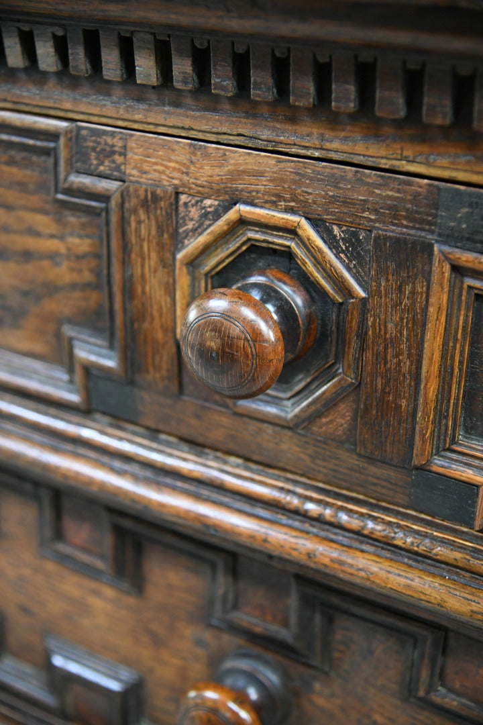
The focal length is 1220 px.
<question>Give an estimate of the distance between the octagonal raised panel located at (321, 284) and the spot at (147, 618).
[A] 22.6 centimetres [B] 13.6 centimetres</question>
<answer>A</answer>
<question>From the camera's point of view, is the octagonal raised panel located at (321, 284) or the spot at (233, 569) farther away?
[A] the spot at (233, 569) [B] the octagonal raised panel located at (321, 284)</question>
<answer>A</answer>
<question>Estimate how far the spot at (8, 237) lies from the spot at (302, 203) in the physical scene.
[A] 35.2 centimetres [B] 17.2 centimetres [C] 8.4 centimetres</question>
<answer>B</answer>
